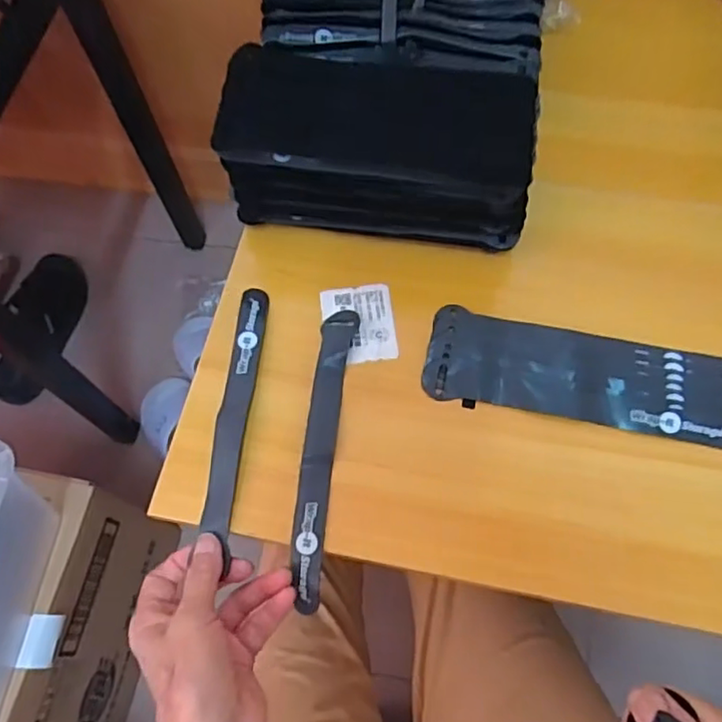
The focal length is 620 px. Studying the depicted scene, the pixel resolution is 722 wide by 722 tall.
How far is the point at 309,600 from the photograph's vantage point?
1.193 ft

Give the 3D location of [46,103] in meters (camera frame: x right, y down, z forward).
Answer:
(-0.475, -0.389, 0.942)

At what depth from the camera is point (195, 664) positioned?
305mm

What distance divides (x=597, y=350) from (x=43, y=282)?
0.918 m

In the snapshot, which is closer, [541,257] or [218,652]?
[218,652]

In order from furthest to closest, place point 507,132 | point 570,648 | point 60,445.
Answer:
1. point 60,445
2. point 570,648
3. point 507,132

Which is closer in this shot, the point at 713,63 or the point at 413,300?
the point at 413,300

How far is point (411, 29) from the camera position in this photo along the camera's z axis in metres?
0.446

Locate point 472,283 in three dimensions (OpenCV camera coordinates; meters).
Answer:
(0.080, -0.055, 0.447)

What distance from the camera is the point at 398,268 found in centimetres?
45.3

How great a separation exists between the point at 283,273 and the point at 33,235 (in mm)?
818

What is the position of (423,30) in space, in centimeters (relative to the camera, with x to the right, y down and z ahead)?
(4.5, -23.6, 44.6)

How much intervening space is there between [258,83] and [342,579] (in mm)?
407

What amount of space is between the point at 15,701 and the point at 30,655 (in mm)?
38

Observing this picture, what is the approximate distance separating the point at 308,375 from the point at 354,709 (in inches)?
10.52

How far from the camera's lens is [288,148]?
403 mm

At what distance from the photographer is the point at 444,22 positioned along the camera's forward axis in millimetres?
445

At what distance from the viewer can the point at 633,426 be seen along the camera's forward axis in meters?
0.394

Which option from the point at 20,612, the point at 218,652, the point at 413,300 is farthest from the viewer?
the point at 20,612

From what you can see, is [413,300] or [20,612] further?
[20,612]

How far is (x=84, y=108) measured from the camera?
3.201ft

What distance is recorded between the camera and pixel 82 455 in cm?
106.9

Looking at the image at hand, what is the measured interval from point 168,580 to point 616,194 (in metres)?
0.426
